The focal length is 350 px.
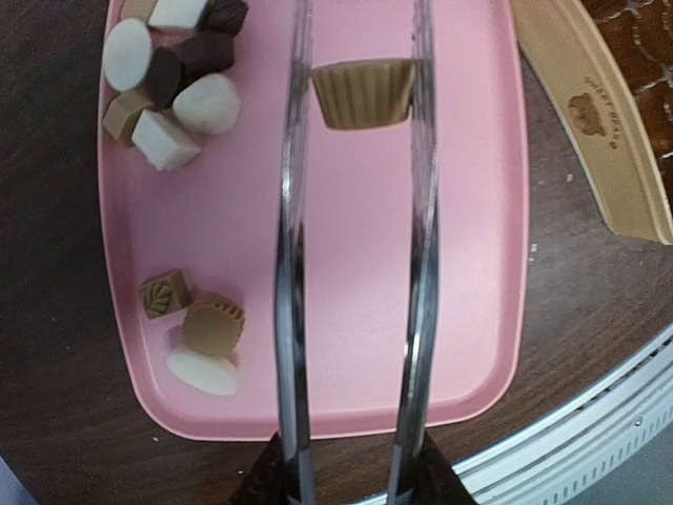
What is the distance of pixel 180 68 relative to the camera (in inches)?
5.47

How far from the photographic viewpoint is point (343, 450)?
20.1cm

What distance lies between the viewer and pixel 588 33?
0.378 feet

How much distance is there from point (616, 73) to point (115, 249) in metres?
0.26

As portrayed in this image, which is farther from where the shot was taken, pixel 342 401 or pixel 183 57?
pixel 342 401

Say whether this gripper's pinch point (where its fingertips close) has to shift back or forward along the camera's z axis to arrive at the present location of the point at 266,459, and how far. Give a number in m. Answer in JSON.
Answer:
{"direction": "back", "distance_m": 0.023}

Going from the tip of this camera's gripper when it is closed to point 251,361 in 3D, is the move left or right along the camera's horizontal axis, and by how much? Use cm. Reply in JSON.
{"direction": "left", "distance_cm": 5.2}

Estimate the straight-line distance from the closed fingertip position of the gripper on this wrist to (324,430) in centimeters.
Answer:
10.2

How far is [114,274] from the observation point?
15.7cm

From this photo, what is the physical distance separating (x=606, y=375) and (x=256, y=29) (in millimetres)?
328

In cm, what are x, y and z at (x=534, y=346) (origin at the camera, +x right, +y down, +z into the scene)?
(12.1, 5.4, 20.0)

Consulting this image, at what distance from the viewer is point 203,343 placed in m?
0.16

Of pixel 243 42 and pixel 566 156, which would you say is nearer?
pixel 243 42

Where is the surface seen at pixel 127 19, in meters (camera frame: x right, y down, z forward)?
(-0.111, -0.124, 0.128)

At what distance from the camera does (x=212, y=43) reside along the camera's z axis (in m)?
0.13

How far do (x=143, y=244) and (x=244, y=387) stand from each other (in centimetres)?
9.6

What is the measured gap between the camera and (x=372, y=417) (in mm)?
192

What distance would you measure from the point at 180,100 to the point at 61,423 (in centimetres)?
23.7

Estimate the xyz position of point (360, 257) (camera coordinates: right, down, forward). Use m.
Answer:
(0.007, -0.003, 0.178)

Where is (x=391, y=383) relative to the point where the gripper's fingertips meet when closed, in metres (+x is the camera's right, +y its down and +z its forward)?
(0.025, 0.016, 0.099)

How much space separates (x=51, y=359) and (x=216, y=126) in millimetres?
188

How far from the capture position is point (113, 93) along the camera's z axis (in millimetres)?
142

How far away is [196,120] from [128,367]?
13.5cm

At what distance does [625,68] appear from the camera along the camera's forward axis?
0.14m
